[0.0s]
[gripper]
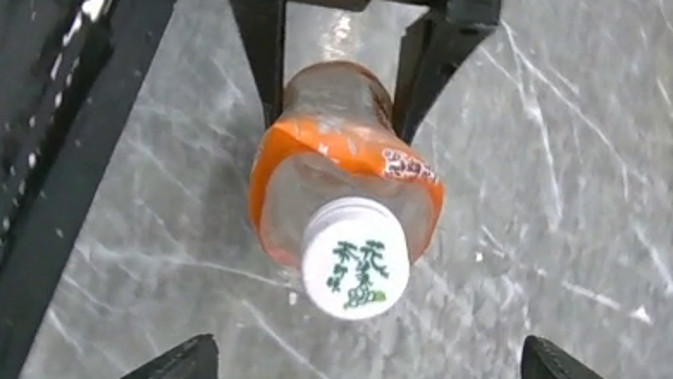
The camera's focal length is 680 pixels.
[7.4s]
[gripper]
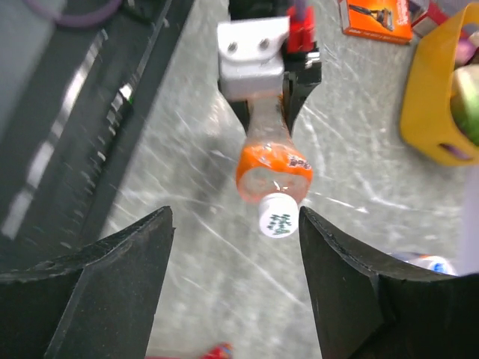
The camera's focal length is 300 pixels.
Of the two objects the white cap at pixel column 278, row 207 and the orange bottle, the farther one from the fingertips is the orange bottle.
